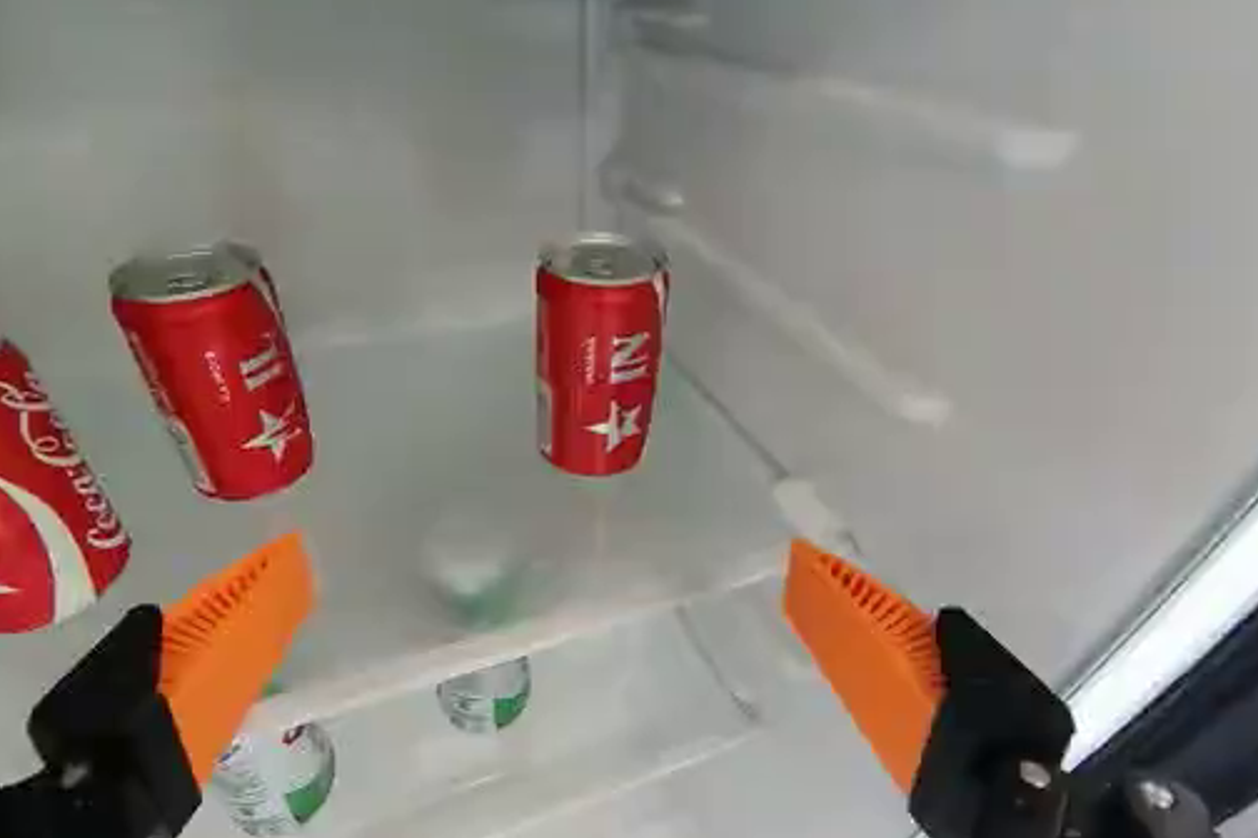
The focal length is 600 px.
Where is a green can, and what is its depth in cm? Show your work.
Location: (485, 699)
Edges: (445, 713), (531, 688)
Apparent size = √((531 − 445)² + (713 − 688)²) = 90 px
True size ≈ 5.2 cm
Depth = focal length × true size / apparent size = 600 × 5.2 / 90 = 34.7 cm
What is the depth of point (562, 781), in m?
0.347
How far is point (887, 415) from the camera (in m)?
0.230
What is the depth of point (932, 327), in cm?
20.3
